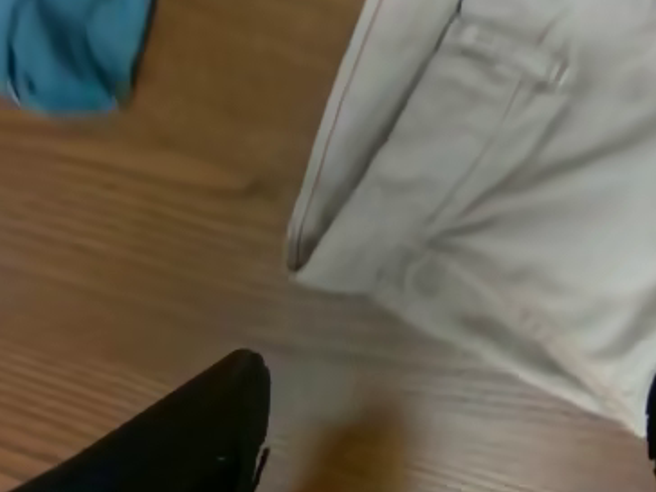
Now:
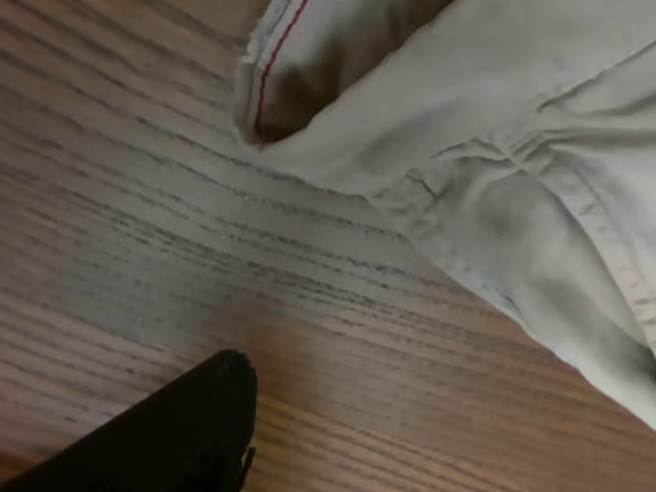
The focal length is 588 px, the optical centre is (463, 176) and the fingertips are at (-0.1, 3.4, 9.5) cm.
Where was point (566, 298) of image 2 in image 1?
[486, 326]
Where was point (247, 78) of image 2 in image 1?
[289, 246]
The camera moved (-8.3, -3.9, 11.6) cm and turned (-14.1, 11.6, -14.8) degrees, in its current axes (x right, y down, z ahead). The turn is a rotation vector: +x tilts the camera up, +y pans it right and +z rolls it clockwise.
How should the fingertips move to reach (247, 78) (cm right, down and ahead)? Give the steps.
Match in image 1: (289, 246)
Lens distortion: small
Without the rotation = (289, 246) rotated by (14.1, -11.6, 14.8) degrees = (153, 33)
Parallax in x = 153 - 247 = -94 px
Pixels from centre = 153 - 463 = -310 px
Depth = (focal length * move right - pixels from centre * move ahead) / parallax = (588 * (-8.3) - (-310) * 11.6) / (-94) = (-4880.4 - (-3596)) / (-94) = -1284.4 / (-94) = 13.7 cm
Right of the camera = (x - centre x) * depth / focal length = (247 - 463) * 13.7 / 588 = -5.0 cm
Down from the camera = (y - centre y) * depth / focal length = (78 - 176) * 13.7 / 588 = -2.3 cm
From the fingertips = (right, down, depth) - fingertips = (-5.0, -2.3, 13.7) - (-0.1, 3.4, 9.5) = (-4.9, -5.7, 4.2) cm
Between the fingers? no
